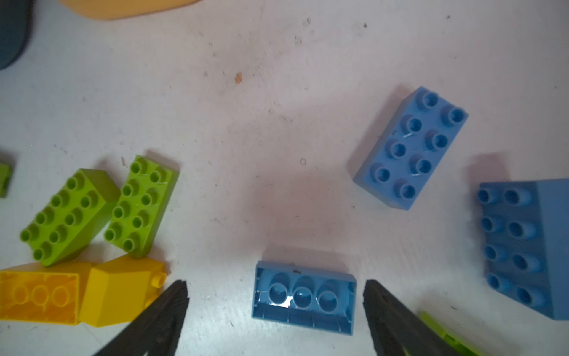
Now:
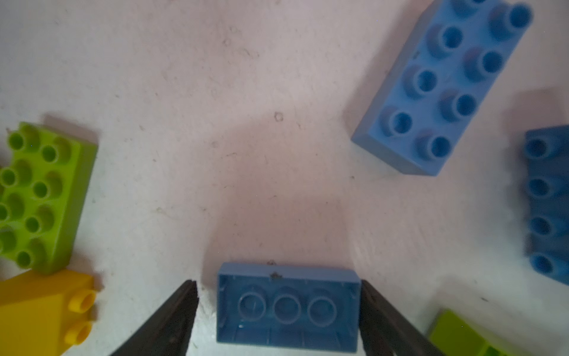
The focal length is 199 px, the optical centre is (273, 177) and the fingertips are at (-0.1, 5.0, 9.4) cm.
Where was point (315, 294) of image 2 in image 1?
[323, 288]
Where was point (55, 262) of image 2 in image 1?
[144, 250]
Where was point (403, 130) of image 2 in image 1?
[384, 179]
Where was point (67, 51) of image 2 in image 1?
[167, 111]
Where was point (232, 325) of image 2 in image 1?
[263, 306]
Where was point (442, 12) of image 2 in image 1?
[410, 107]
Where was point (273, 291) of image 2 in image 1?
[293, 283]
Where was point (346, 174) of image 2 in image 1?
[349, 204]
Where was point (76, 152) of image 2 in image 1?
[168, 176]
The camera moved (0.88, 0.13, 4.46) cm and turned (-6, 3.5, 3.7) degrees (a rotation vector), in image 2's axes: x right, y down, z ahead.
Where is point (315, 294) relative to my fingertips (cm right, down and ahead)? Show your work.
Same point in image 1: (323, 288)
Lens distortion: small
Corrected for the turn = (323, 288) rotated by (6, -3.5, -3.7) degrees = (314, 258)
Disparity in y = 258 - 294 = -36 px
Pixels from centre = 258 - 177 = 81 px
Depth = (focal length · move down - pixels from centre · move ahead) / disparity = (199 · 0.13 - 81 · 4.46) / (-36) = (25.87 - 361.26) / (-36) = -335.39 / (-36) = 9.3 cm
Right of the camera ≈ 2.0 cm
Down from the camera ≈ 5.1 cm
Offset = (right, down, depth) - fingertips = (2.0, 5.1, 9.3) - (-0.1, 5.0, 9.4) = (2.1, 0.1, -0.1) cm
Would closing now pinch that exact spot? maybe
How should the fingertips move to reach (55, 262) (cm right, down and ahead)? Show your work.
Same point in image 1: (144, 250)
Lens distortion: small
Corrected for the turn = (144, 250) rotated by (6, -3.5, -3.7) degrees = (135, 238)
Disparity in x = 135 - 55 = 80 px
Pixels from centre = 135 - 273 = -138 px
Depth = (focal length · move right - pixels from centre · move ahead) / disparity = (199 · 0.88 - (-138) · 4.46) / 80 = (175.12 - (-615.48)) / 80 = 790.6 / 80 = 9.9 cm
Right of the camera ≈ -10.8 cm
Down from the camera ≈ 4.0 cm
Offset = (right, down, depth) - fingertips = (-10.8, 4.0, 9.9) - (-0.1, 5.0, 9.4) = (-10.7, -1.0, 0.5) cm
Would closing now pinch that exact spot? no
